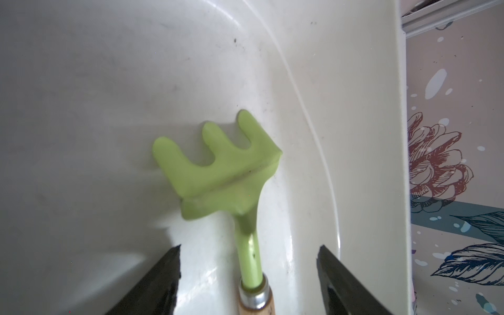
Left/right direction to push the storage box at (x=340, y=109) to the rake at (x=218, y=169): left.
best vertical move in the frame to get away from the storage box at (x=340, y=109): down
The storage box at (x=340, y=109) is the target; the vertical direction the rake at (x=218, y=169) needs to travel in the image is up.
